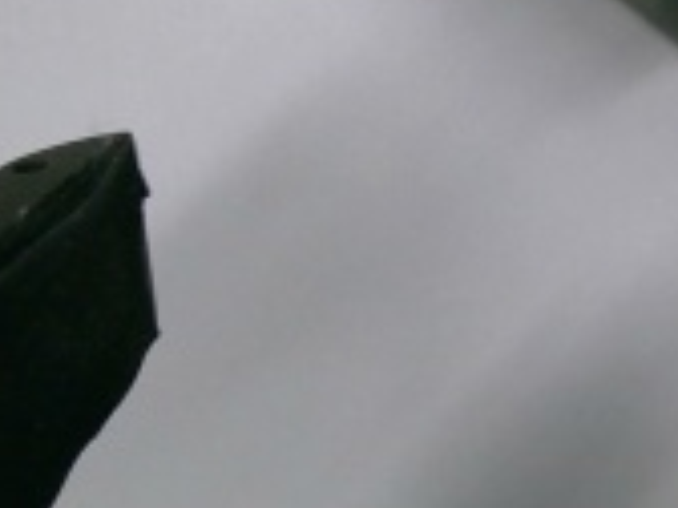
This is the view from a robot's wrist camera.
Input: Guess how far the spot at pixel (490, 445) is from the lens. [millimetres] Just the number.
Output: 149
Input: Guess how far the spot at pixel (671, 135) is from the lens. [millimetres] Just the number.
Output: 157
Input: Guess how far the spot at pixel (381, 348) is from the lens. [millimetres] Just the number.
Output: 158
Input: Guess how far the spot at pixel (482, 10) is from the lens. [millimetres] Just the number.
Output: 172
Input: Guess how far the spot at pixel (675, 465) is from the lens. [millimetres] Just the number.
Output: 141
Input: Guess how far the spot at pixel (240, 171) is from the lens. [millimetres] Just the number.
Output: 173
